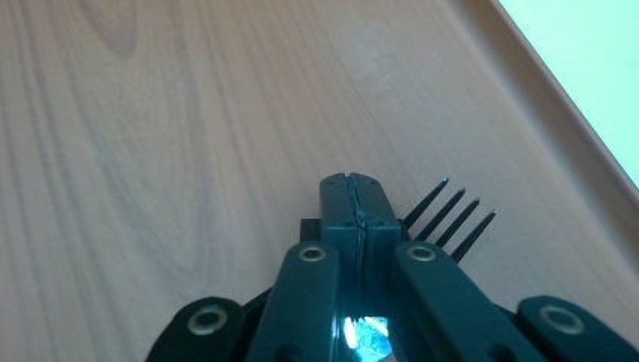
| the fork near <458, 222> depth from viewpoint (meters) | 0.117 |
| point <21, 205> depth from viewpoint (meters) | 0.118 |
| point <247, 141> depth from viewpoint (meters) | 0.127 |
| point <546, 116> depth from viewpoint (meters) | 0.125 |
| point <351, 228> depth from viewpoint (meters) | 0.075 |
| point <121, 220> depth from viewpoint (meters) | 0.117 |
